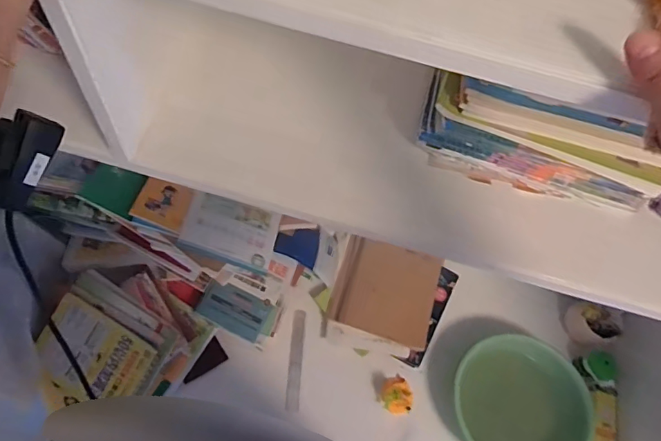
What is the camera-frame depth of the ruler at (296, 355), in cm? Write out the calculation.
Edges: (300, 309), (291, 413)
Real size across the line of sight ≈ 23.5 cm
Apparent size = √((300 - 291)² + (413 - 309)²) = 104 px
Focal length ≈ 480 px
Depth = focal length · real size / apparent size = 480 · 23.5 / 104 = 108.5 cm
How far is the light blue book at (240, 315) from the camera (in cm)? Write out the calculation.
Edges: (203, 294), (272, 328)
Real size across the line of sight ≈ 16.5 cm
Apparent size = √((272 - 203)² + (328 - 294)²) = 77 px
Depth = focal length · real size / apparent size = 480 · 16.5 / 77 = 102.9 cm
